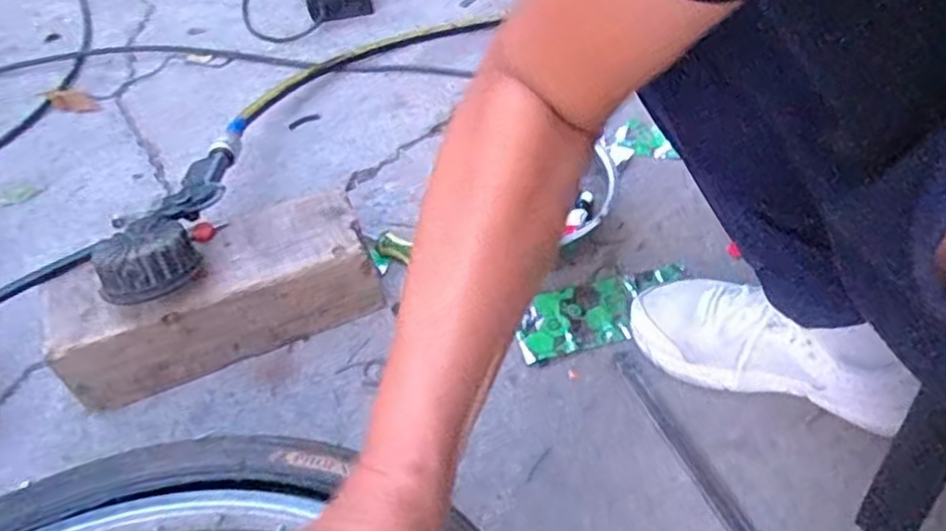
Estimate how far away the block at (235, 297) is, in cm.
60.2
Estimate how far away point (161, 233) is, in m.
0.58
